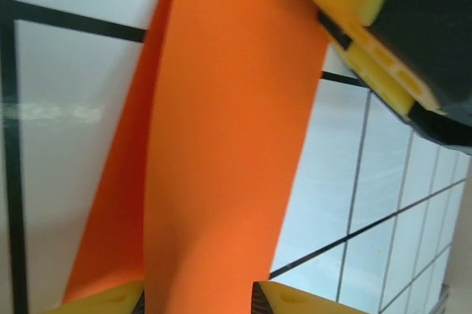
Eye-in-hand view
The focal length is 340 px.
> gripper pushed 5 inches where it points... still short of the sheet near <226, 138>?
No
